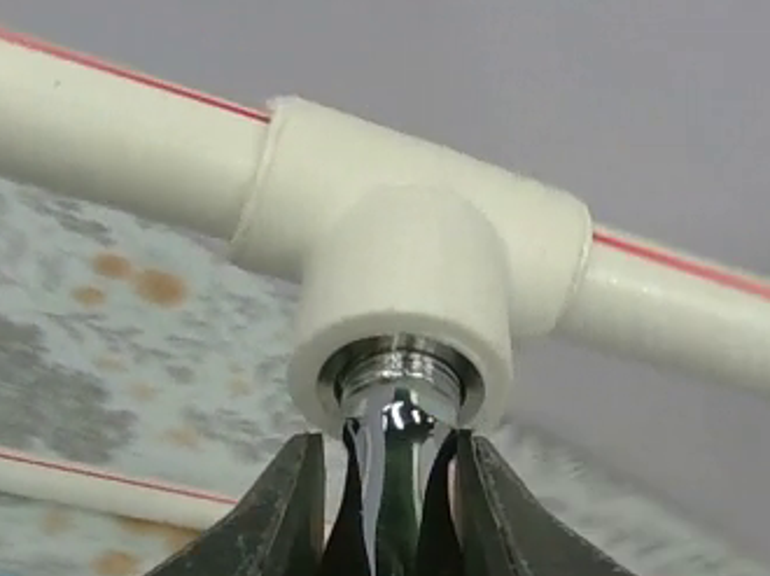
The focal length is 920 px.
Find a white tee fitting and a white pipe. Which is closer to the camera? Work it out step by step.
White tee fitting: at (402, 234), depth ≈ 15.5 cm
White pipe: at (652, 304), depth ≈ 17.8 cm
Comparison: 15.5 < 17.8
Closer: white tee fitting
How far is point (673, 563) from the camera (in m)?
0.69
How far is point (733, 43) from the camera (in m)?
0.53
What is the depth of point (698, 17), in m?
0.53
